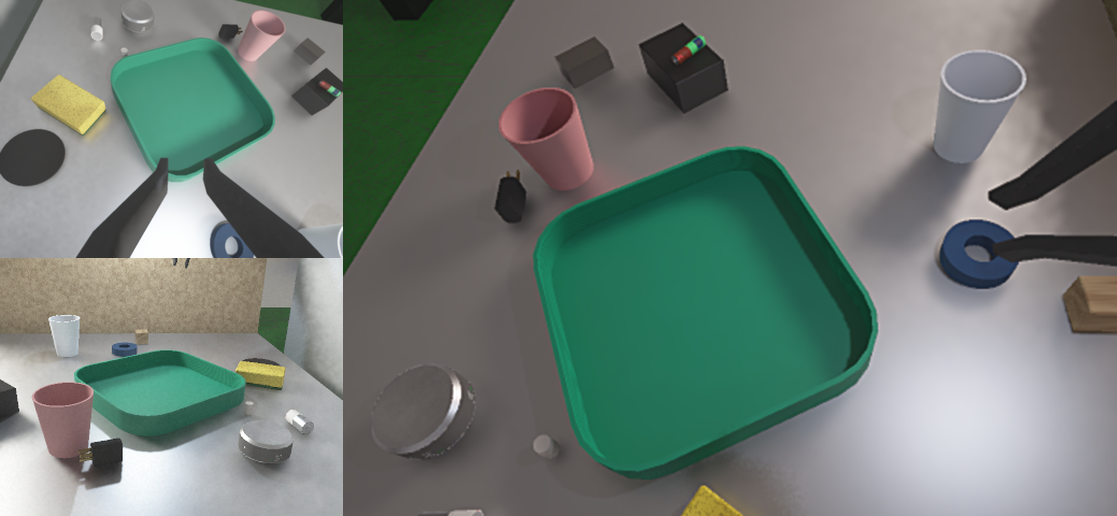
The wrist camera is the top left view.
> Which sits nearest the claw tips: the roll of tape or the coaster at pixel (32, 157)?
roll of tape
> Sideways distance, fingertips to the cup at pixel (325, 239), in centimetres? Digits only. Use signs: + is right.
22.8
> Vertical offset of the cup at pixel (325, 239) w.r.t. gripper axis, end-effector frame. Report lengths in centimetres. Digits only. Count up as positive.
-18.8
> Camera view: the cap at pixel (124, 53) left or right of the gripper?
left
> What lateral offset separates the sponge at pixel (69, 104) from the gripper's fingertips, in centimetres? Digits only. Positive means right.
-20.0
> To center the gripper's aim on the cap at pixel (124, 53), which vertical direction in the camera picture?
up
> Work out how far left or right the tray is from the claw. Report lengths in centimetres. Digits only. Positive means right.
3.1
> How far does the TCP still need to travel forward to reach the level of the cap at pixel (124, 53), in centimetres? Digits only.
36.8
